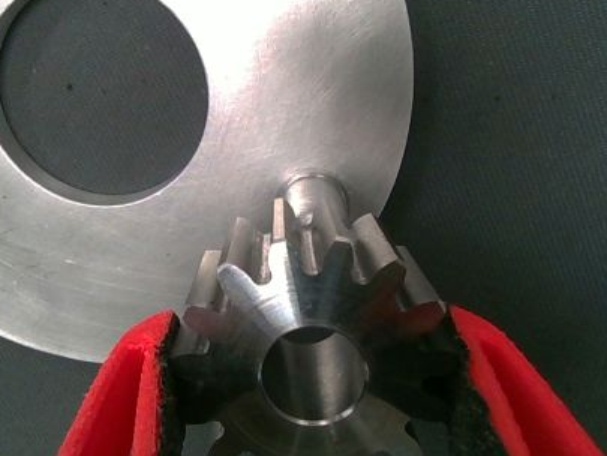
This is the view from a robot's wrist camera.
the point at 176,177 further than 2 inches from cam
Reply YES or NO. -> YES
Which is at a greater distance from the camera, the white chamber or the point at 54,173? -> not in view
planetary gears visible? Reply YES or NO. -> YES
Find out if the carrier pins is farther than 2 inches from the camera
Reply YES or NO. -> YES
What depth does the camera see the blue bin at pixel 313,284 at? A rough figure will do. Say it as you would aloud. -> no blue bin in view
